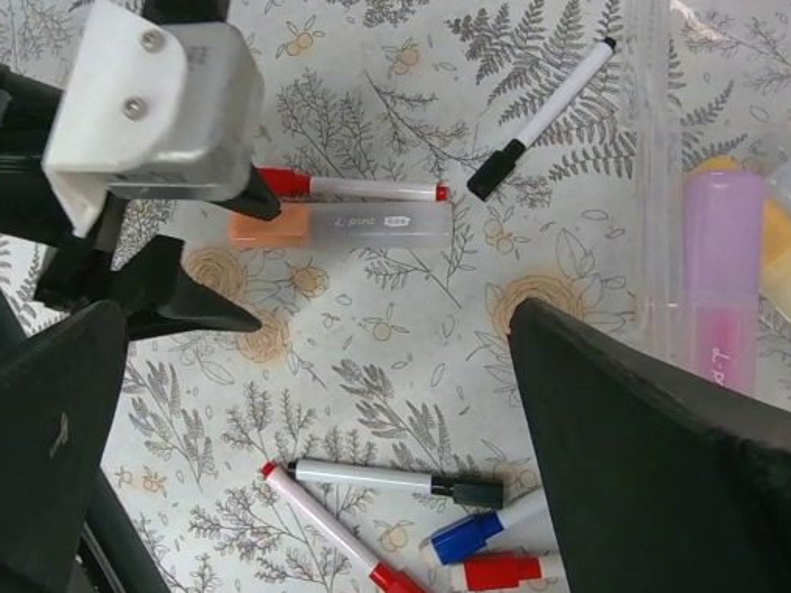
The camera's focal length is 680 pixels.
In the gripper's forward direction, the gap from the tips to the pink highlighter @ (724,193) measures 2.7 inches.
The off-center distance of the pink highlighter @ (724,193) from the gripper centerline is 5.3 inches right.
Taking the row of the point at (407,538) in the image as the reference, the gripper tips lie above it.
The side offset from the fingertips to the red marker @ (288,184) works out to 0.6 inches left.
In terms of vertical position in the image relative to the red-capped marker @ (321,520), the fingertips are further up.
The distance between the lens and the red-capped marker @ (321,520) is 12.9 inches.
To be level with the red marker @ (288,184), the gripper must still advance 6.6 inches.
